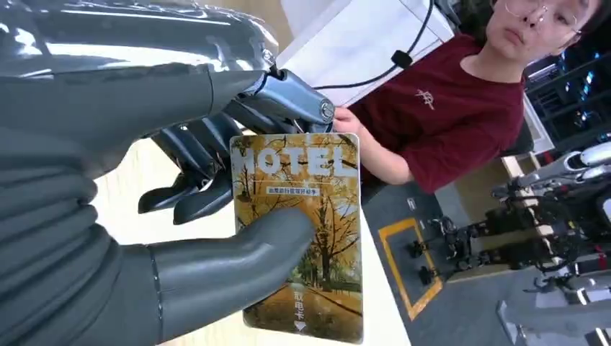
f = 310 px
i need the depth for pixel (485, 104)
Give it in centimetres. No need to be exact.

64

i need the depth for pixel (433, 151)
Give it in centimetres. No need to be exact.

66

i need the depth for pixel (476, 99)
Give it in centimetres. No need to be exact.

65

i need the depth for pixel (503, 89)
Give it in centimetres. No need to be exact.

63

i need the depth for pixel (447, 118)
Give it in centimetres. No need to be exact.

67

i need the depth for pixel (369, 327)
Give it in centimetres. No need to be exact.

44

